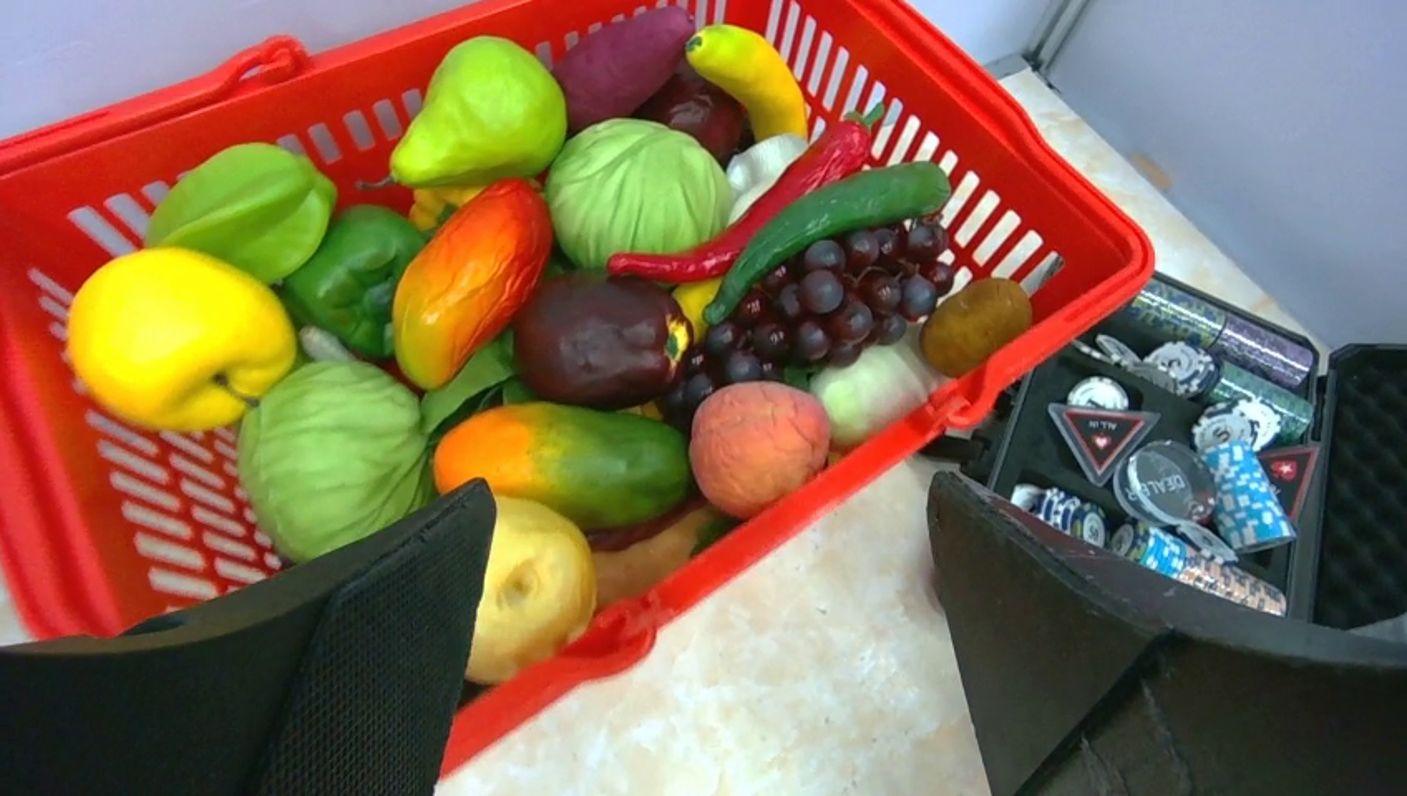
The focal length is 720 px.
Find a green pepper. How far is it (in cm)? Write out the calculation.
Location: (339, 291)
Edges: (330, 332), (391, 210)
Size in the image = √((391 - 330)² + (332 - 210)²) = 136 px
True size ≈ 6.7 cm
Depth = focal length · true size / size in the image = 720 · 6.7 / 136 = 35.5 cm
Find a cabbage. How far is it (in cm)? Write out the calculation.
Location: (637, 181)
Edges: (551, 207), (721, 168)
Size in the image = √((721 - 551)² + (207 - 168)²) = 174 px
True size ≈ 9.3 cm
Depth = focal length · true size / size in the image = 720 · 9.3 / 174 = 38.5 cm
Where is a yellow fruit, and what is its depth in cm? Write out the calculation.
Location: (183, 340)
Edges: (105, 405), (243, 272)
Size in the image = √((243 - 105)² + (405 - 272)²) = 192 px
True size ≈ 7.3 cm
Depth = focal length · true size / size in the image = 720 · 7.3 / 192 = 27.4 cm
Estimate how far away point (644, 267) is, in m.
0.35
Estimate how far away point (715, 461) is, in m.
0.32
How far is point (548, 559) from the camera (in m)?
0.27
